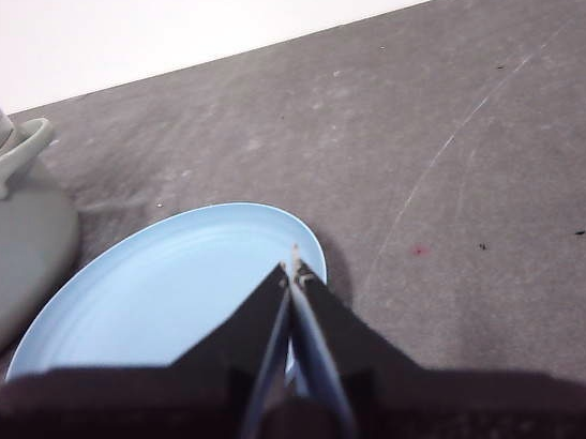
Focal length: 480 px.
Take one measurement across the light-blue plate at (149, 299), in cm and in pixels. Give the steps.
Actual span ≈ 19.7 cm
Edge pixels: (7, 375), (299, 220)
Span in the image = √((299 - 7)² + (375 - 220)²) = 331 px
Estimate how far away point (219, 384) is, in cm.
5.4
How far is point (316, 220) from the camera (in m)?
0.360
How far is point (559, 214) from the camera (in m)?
0.290
